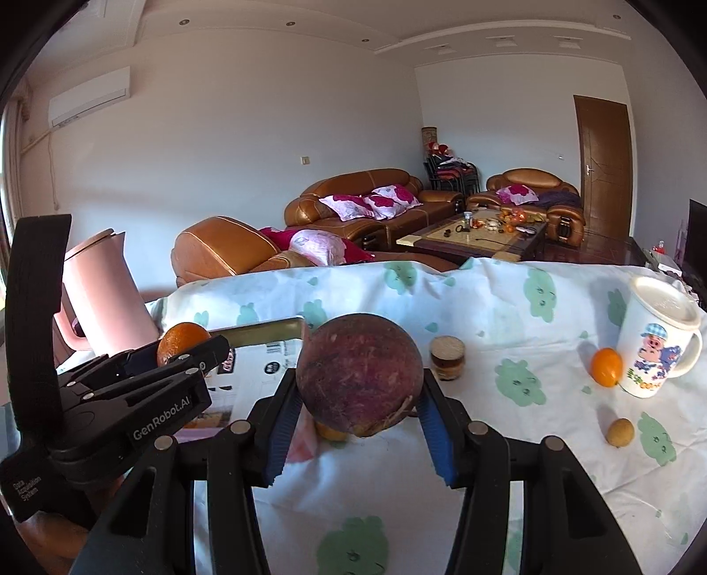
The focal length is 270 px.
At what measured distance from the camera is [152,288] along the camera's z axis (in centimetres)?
187.1

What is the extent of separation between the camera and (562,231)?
7.687ft

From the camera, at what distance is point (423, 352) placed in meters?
0.280

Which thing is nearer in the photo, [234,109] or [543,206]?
[234,109]

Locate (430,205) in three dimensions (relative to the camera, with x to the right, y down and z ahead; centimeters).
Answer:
(87.7, -118.7, 300.6)

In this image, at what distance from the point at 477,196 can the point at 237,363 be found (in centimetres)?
353.5

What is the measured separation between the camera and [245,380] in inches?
10.84

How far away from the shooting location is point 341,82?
2564 mm

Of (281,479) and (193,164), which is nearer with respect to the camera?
(281,479)

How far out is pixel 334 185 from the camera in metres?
2.665

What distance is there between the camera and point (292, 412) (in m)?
0.094

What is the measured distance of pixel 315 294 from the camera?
1.104 feet

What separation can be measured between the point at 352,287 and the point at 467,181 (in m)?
3.988

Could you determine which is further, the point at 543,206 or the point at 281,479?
the point at 543,206

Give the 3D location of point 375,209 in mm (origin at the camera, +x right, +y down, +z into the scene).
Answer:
(182, -921, 2516)

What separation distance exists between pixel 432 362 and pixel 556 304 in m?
0.172

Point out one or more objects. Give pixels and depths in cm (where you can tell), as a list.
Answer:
- purple-brown round fruit (359, 372): 8.9 cm
- small yellowish fruit (619, 433)
- white cloth (507, 318): 27.0 cm
- mug (658, 336)
- tin (264, 328): 29.8 cm

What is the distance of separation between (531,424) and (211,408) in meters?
0.302
